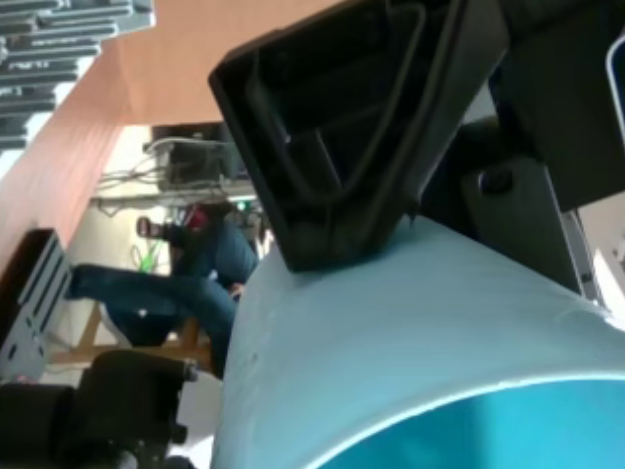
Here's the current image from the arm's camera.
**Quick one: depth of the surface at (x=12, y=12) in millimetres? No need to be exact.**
420 millimeters

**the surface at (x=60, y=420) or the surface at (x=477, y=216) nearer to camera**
the surface at (x=477, y=216)

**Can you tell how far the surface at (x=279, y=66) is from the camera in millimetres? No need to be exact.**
149 millimeters

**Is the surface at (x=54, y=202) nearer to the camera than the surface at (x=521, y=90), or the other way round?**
the surface at (x=521, y=90)

